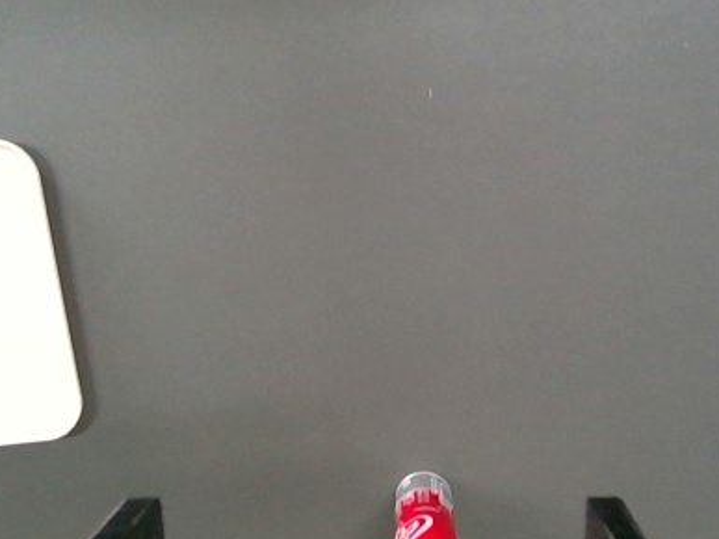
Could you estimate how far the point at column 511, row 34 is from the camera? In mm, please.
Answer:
From where the picture was taken, the point at column 511, row 34 is about 577mm away.
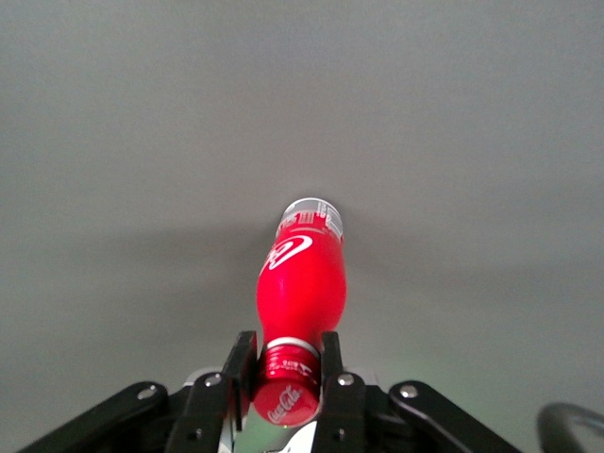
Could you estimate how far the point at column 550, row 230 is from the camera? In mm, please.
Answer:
From where the picture was taken, the point at column 550, row 230 is about 316mm away.
